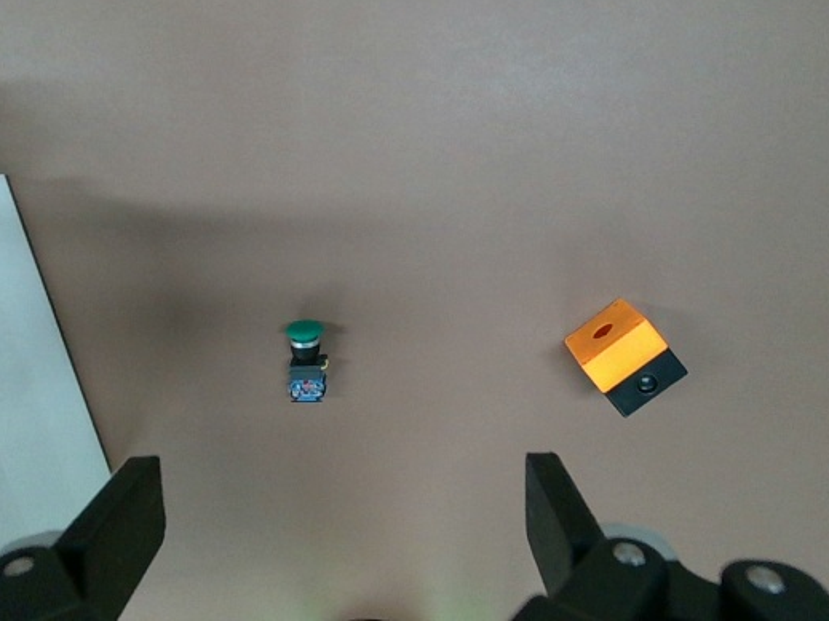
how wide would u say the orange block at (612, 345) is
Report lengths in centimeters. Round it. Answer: About 7cm.
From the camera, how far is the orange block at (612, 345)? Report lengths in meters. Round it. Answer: About 0.56m.
